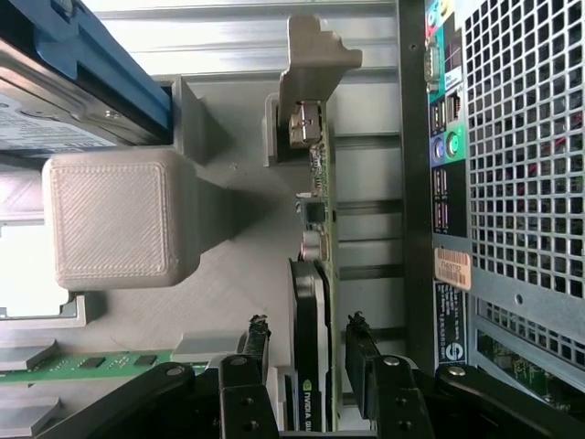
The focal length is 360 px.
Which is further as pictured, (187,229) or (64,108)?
(64,108)

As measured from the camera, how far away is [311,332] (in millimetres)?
139

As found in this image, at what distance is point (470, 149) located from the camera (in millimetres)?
161

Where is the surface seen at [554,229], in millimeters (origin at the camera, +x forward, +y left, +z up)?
(114, -84, -2)

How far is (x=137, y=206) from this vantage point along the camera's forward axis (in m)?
0.072

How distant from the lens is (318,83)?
10.7 cm

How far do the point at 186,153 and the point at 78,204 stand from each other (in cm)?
10.9

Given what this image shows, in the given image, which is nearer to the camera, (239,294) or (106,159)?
(106,159)

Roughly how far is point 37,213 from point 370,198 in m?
0.194

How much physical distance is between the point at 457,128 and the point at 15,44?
16.7 centimetres

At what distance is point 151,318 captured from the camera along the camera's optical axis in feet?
0.699

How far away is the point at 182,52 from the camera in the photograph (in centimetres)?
21.3

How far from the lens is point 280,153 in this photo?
193mm

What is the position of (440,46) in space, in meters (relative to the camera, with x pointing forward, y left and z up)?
(0.182, -0.076, 0.090)

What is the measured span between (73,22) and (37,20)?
0.051ft

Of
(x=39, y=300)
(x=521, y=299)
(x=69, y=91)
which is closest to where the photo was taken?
(x=69, y=91)

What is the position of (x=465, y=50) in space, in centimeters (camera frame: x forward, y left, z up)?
(15.9, -7.8, 7.7)

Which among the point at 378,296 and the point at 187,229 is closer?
the point at 187,229

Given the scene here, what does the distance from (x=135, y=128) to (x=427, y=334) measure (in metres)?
0.186

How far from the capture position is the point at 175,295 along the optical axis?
0.700 feet

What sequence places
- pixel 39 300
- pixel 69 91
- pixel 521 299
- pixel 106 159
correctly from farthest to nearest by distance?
pixel 39 300 → pixel 521 299 → pixel 69 91 → pixel 106 159

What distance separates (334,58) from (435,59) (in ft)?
0.396

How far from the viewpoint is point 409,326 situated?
8.21 inches
